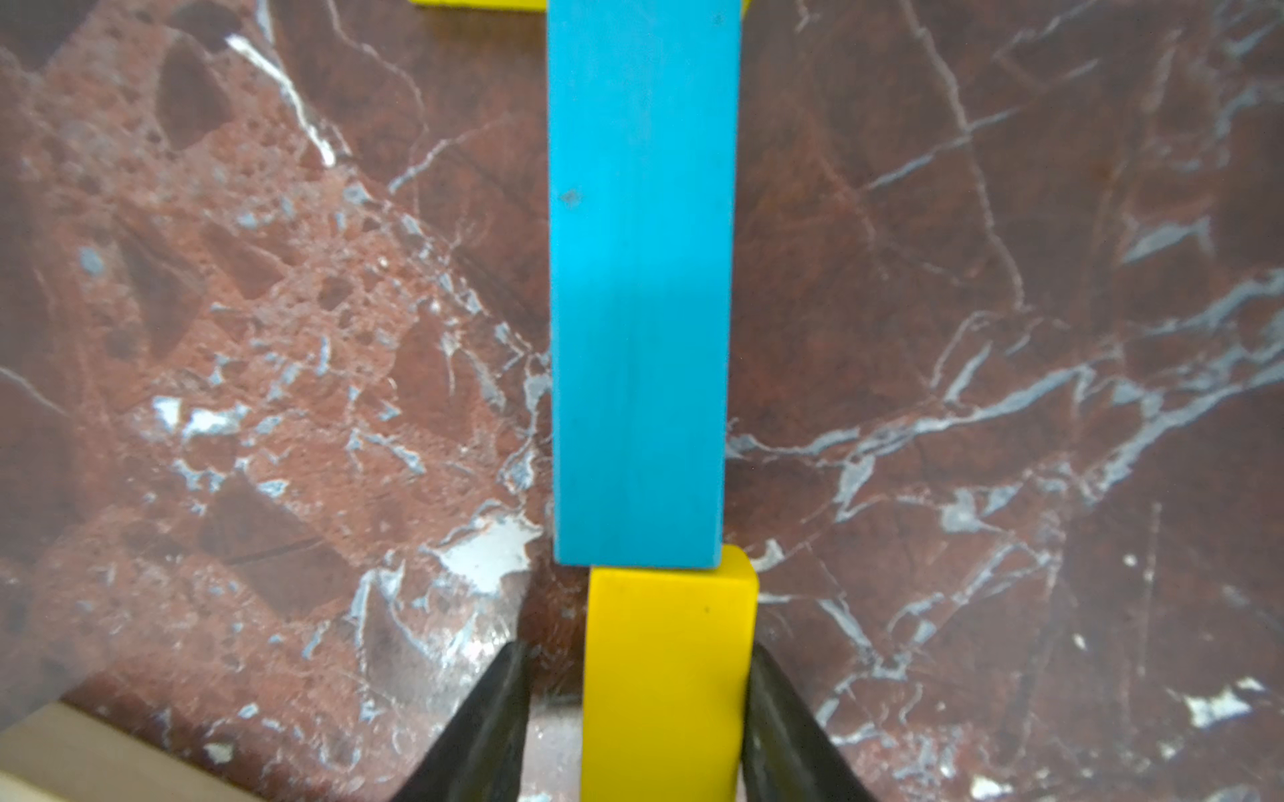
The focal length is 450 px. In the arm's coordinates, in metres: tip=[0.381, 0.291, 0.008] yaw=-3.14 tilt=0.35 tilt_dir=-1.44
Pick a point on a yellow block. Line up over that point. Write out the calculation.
Yellow block: pixel (671, 622)
Going straight down, the gripper lands at: (631, 659)
Offset right in the picture ~ 0.007 m
Offset up in the picture ~ 0.016 m
Picture right, in the arm's axes = (cos(yaw), sin(yaw)) = (cos(-3.14), sin(-3.14)) = (-1.000, -0.002)
Picture up, in the arm's axes = (-sin(yaw), cos(yaw)) = (0.002, -1.000)
Move = offset right * picture right + offset up * picture up = 0.007 * (-1.000, -0.002) + 0.016 * (0.002, -1.000) = (-0.007, -0.016) m
New position = tip + move = (0.381, 0.291) + (-0.007, -0.016) = (0.374, 0.275) m
Length of the move = sqrt((-0.007)**2 + (-0.016)**2) = 0.017 m
Lined up already (within 0.02 m)? 0.017 < 0.02, so yes
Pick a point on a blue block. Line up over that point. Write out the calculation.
Blue block: pixel (644, 59)
Going straight down, the gripper lands at: (631, 659)
Offset right in the picture ~ 0.001 m
Offset up in the picture ~ 0.101 m
Picture right, in the arm's axes = (cos(yaw), sin(yaw)) = (cos(-3.14), sin(-3.14)) = (-1.000, -0.002)
Picture up, in the arm's axes = (-sin(yaw), cos(yaw)) = (0.002, -1.000)
Move = offset right * picture right + offset up * picture up = 0.001 * (-1.000, -0.002) + 0.101 * (0.002, -1.000) = (-0.001, -0.101) m
New position = tip + move = (0.381, 0.291) + (-0.001, -0.101) = (0.380, 0.190) m
Length of the move = sqrt((-0.001)**2 + (-0.101)**2) = 0.101 m
Lined up already (within 0.02 m)? 0.101 >= 0.02, so no
